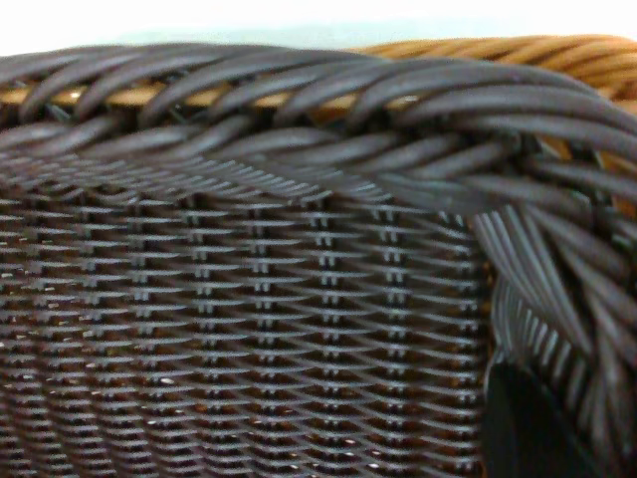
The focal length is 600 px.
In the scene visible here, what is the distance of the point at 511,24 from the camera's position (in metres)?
0.223
